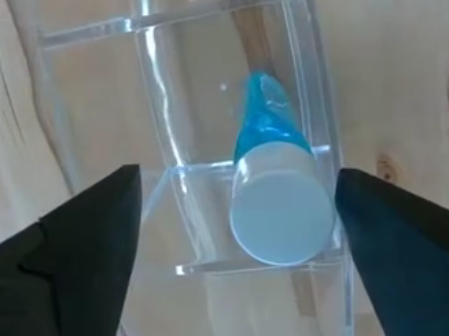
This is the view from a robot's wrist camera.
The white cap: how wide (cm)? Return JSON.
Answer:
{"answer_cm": 2.2}
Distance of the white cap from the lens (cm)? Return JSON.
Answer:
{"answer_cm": 10.0}
